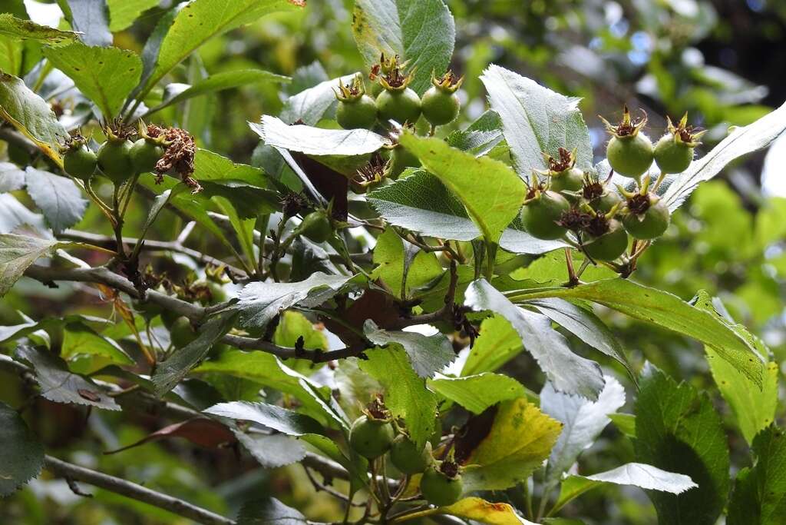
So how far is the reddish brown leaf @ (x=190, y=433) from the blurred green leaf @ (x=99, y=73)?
5.4 in.
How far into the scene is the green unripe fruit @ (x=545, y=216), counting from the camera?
13.3 in.
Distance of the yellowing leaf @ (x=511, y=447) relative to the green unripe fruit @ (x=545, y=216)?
3.6 in.
